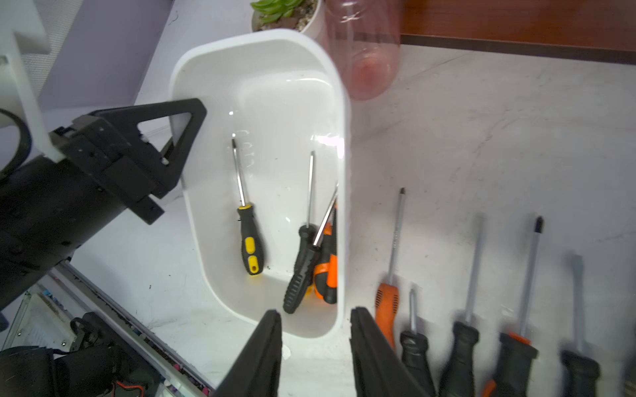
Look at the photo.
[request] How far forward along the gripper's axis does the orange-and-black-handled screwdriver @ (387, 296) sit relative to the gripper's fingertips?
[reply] Around 94 millimetres
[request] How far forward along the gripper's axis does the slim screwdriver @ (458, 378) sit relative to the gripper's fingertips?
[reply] Around 45 millimetres
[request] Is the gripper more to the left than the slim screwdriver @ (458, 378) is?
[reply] Yes
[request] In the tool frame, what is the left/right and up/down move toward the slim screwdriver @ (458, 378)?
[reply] Right by 124 millimetres, then down by 131 millimetres
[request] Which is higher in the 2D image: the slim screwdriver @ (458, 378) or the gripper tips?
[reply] The gripper tips
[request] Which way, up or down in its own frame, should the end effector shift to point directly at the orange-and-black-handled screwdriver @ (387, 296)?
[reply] Down
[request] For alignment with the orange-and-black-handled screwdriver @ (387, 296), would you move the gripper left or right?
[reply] Right
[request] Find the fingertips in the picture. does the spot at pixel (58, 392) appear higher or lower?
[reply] Lower
